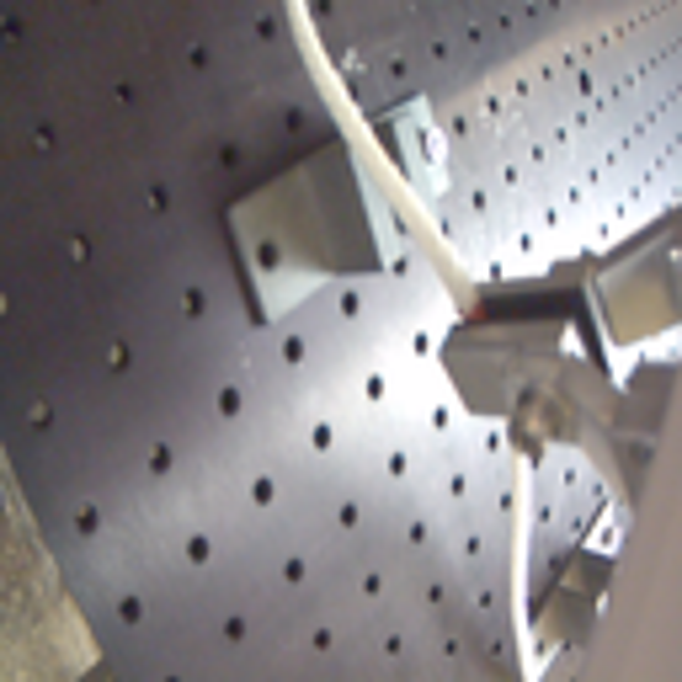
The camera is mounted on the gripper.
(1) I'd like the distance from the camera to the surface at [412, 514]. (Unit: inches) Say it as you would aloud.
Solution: eight inches
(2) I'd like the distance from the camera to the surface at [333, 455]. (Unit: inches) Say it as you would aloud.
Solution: seven inches
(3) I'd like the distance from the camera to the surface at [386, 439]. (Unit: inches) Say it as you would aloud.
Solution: eight inches
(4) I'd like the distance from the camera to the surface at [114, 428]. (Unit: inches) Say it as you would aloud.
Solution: six inches
